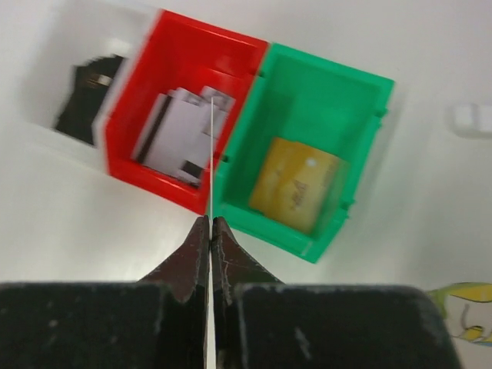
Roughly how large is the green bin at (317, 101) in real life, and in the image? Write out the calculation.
Actual size ≈ 18.2 cm
Edges: (265, 240), (330, 61)
Size in pixels = sqrt((330 - 265)^2 + (240 - 61)^2) = 190 px
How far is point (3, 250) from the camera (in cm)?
40.5
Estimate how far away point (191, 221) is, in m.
0.380
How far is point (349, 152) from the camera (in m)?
0.327
